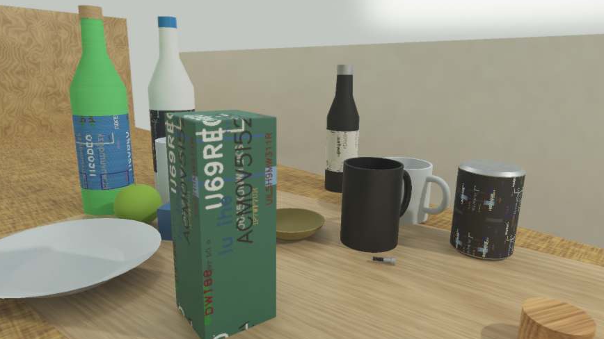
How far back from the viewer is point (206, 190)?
28.8cm

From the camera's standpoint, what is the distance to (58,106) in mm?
1349

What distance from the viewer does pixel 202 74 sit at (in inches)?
56.15

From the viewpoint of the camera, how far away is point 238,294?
0.325m

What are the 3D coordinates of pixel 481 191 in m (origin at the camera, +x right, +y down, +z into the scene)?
(0.207, 0.025, 0.453)

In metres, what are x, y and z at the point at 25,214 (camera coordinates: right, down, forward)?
(-0.417, 0.068, 0.595)

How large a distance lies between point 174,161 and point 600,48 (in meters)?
0.665

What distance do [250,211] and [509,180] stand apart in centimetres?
30.4

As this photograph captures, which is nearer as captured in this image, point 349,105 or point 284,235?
point 284,235

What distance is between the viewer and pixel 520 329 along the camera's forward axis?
0.322 metres

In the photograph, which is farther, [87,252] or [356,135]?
[356,135]

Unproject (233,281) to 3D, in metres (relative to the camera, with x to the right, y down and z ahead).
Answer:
(-0.056, 0.091, 0.319)

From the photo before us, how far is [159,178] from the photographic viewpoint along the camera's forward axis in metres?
0.606

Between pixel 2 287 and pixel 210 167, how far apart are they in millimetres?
269

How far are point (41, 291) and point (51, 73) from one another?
1.187 meters

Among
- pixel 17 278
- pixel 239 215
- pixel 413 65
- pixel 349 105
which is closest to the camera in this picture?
pixel 239 215

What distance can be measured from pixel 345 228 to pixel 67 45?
129.0 centimetres

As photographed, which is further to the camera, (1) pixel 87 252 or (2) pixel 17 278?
(1) pixel 87 252

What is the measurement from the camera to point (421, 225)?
578 mm

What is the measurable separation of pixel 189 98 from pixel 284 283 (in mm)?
394

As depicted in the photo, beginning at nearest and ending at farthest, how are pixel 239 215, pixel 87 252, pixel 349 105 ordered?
1. pixel 239 215
2. pixel 87 252
3. pixel 349 105

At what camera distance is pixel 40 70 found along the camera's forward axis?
4.245 ft

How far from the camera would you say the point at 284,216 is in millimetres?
573
